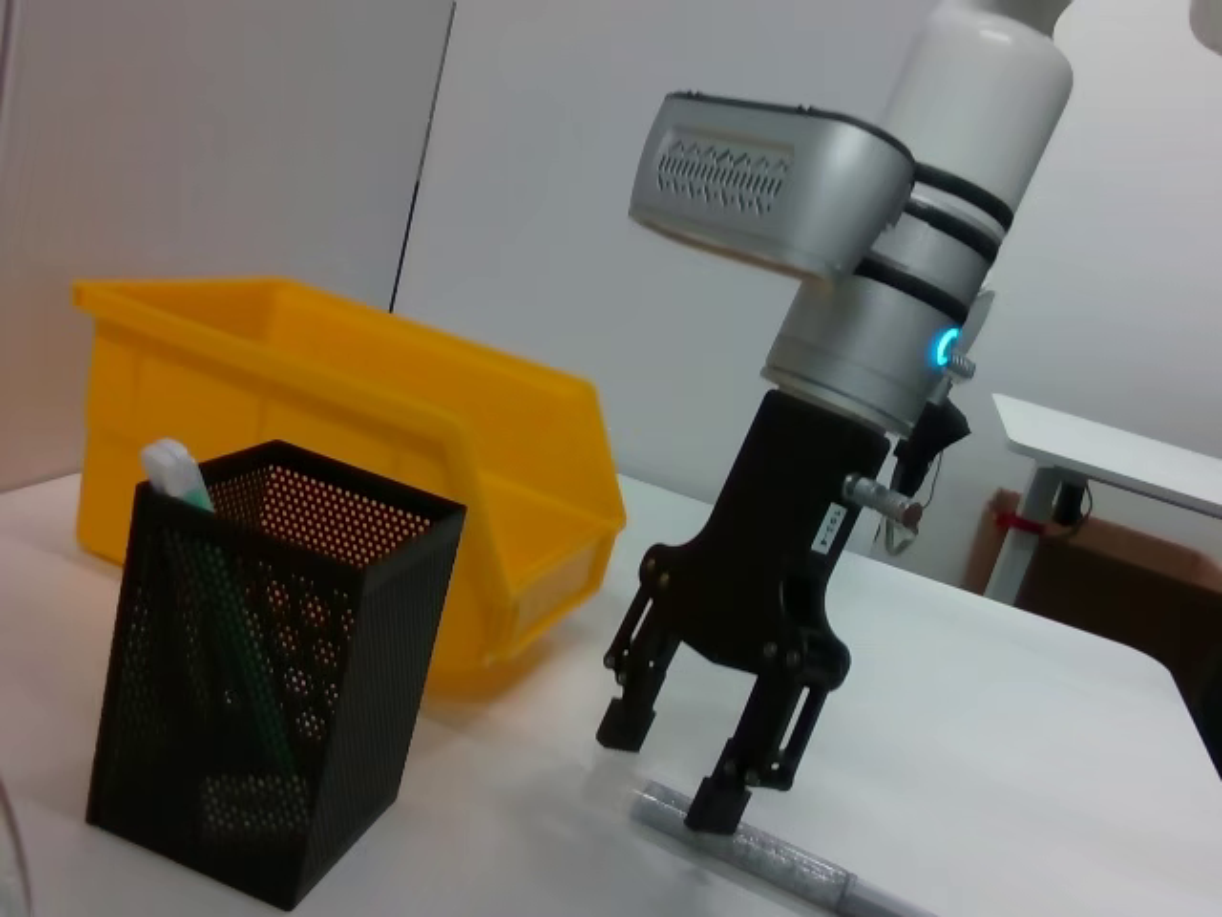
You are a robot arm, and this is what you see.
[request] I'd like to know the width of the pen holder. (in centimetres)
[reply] 9.6 cm.
